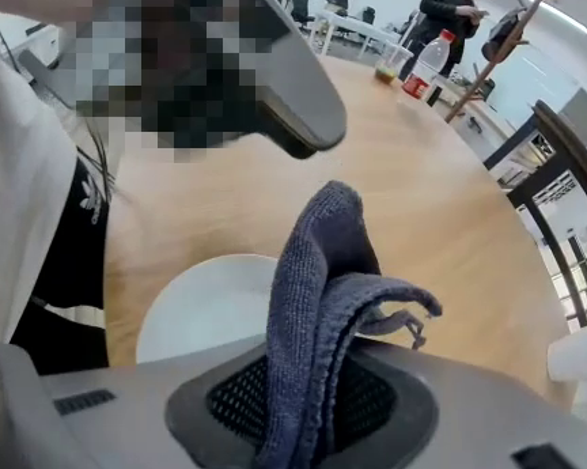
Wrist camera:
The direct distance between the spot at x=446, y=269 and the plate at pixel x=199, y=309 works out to 27.5 cm.
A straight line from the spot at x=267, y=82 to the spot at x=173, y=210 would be 16.0 cm long.
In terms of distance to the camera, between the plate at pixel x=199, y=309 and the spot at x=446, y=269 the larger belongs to the spot at x=446, y=269.
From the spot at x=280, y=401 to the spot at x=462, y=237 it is 33.1 cm.
